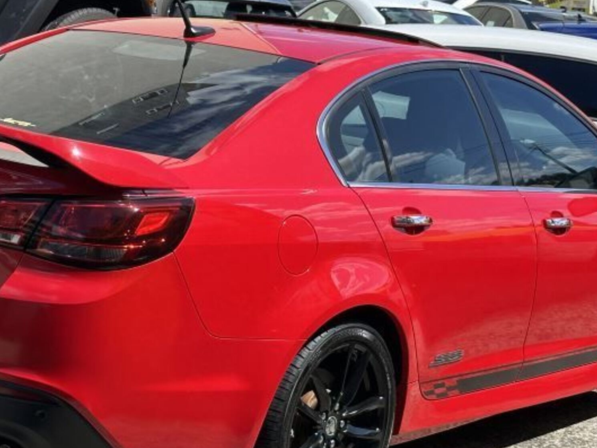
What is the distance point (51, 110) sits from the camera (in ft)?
15.4

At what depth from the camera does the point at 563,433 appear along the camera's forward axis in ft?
20.3

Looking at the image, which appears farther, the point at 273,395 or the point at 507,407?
the point at 507,407

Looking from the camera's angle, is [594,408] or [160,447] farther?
[594,408]

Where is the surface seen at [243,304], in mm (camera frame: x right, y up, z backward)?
(-156, -228, -4133)

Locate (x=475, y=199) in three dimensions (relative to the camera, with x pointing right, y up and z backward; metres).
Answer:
(0.61, 0.08, -5.11)

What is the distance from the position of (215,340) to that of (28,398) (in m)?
0.56

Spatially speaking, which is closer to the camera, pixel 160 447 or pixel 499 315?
pixel 160 447

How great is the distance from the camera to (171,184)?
4027mm

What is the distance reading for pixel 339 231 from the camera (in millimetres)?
4444

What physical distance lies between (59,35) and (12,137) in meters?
1.57

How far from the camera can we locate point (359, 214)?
14.9 feet

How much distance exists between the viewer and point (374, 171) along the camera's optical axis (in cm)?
475

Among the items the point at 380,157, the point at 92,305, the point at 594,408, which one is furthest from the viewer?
the point at 594,408

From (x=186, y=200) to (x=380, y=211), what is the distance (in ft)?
2.78

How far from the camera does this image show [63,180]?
3.90 metres

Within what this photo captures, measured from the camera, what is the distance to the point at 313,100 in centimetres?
464

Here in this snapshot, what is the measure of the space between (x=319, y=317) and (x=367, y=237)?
36cm

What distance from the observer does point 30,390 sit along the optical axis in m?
3.83

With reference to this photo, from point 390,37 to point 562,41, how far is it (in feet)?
15.0

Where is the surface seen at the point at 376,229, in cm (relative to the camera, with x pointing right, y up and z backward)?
(24, -2, -459)

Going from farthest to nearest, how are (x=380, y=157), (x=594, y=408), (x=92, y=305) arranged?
(x=594, y=408) → (x=380, y=157) → (x=92, y=305)

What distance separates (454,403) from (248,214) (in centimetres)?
134
